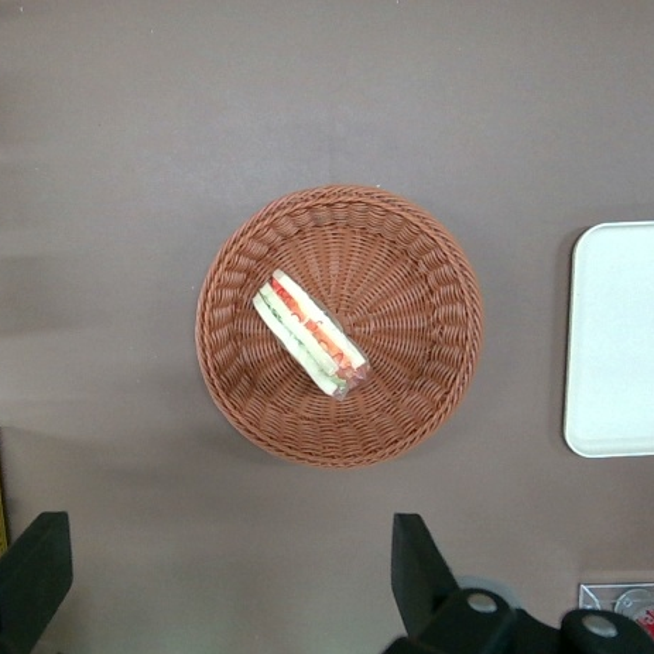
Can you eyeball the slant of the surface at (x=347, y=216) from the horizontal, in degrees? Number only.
59
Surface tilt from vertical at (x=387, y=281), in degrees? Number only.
88
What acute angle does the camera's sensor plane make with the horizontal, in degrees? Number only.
9
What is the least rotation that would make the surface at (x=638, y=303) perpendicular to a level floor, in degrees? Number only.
90
